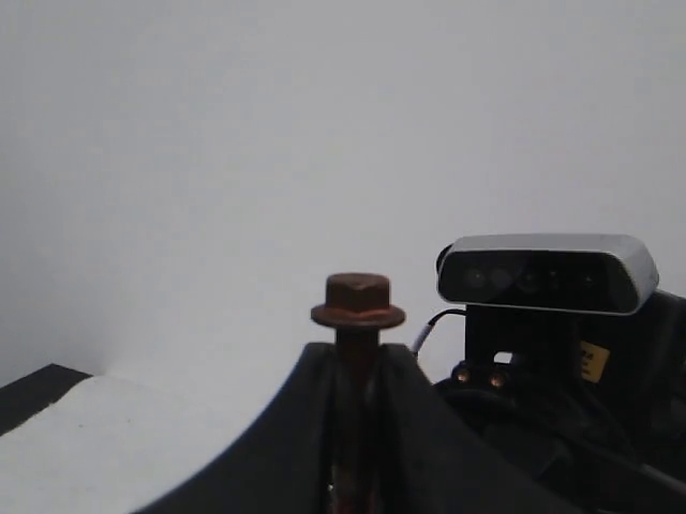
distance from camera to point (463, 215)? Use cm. approximately 52.0 centimeters
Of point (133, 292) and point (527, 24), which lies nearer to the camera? point (527, 24)
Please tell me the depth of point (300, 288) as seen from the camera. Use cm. approximately 58.7 centimeters
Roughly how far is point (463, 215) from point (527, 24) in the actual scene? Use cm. approximately 17.9 centimeters
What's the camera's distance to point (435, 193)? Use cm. approximately 52.2 centimeters
